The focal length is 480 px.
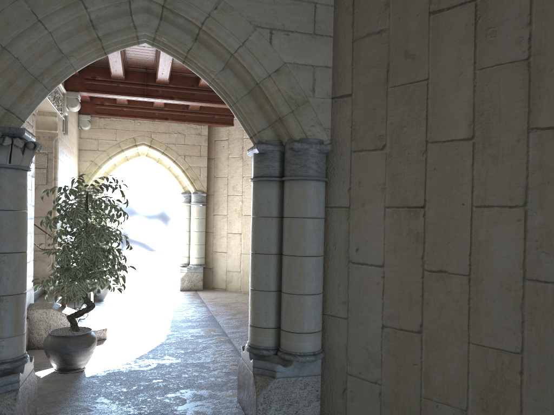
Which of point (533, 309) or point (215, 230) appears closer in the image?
point (533, 309)

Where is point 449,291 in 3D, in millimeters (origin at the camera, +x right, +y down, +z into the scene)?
(882, 316, 2454)

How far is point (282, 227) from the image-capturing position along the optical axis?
301 centimetres

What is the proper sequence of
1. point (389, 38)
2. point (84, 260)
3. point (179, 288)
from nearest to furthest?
1. point (389, 38)
2. point (84, 260)
3. point (179, 288)

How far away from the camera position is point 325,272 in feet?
9.99

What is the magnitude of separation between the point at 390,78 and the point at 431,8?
0.40 m

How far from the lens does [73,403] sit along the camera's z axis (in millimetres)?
3236

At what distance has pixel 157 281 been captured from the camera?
960cm

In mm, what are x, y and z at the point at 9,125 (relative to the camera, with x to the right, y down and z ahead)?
(-1466, -572, 2627)

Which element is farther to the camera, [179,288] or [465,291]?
[179,288]

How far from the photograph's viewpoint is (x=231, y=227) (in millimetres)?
8523

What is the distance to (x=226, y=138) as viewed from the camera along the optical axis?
8570 millimetres

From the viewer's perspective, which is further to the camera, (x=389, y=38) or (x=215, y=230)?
(x=215, y=230)

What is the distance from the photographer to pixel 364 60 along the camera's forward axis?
2839 millimetres

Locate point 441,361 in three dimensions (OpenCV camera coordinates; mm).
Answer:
(851, 682, 2484)

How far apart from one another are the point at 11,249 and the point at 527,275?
263 centimetres

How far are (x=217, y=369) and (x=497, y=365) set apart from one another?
2400mm

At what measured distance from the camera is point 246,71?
285 centimetres

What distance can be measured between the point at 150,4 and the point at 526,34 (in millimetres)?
1955

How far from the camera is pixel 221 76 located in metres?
2.90

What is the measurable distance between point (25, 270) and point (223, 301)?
16.0ft

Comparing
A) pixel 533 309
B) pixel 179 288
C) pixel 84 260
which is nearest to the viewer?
pixel 533 309

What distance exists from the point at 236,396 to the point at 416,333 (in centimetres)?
148
